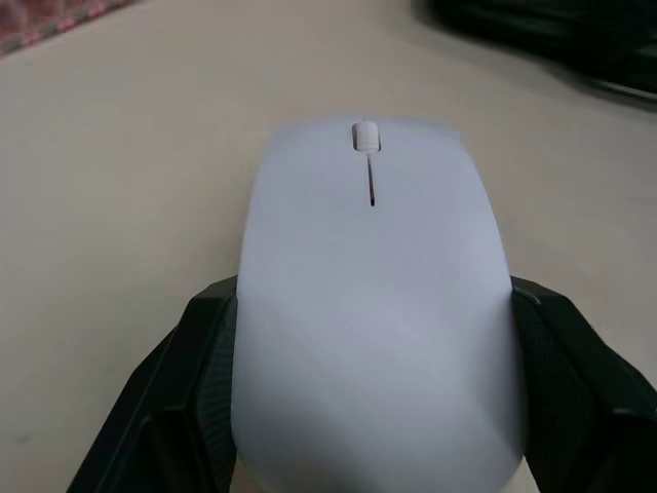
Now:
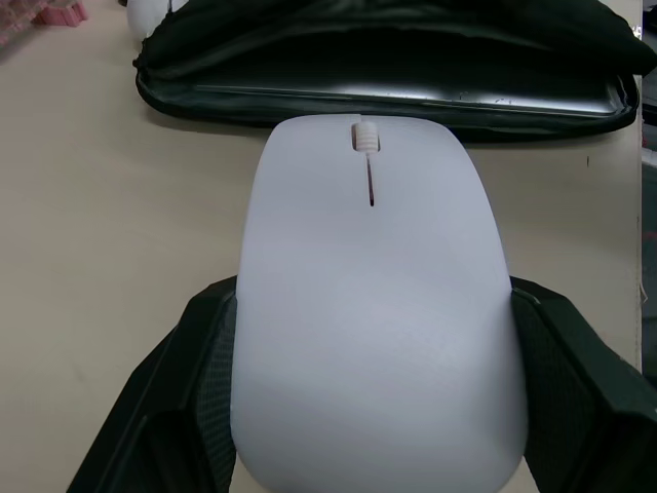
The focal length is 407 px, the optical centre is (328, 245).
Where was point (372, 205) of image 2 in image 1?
moved
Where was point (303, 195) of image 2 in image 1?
moved
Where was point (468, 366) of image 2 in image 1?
moved
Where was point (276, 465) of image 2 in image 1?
moved
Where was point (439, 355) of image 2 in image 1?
moved
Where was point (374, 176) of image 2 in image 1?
moved
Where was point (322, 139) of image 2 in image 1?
moved
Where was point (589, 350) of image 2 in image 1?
on the gripper
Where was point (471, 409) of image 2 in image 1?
moved
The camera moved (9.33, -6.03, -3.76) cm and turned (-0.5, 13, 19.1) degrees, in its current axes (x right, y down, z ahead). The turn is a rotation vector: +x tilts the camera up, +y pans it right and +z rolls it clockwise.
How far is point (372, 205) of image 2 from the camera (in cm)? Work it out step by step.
Match in image 1: it moved, so can't triangulate
Depth ≈ 9.1 cm
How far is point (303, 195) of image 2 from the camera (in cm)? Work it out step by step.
Match in image 1: it moved, so can't triangulate
Depth ≈ 9.2 cm
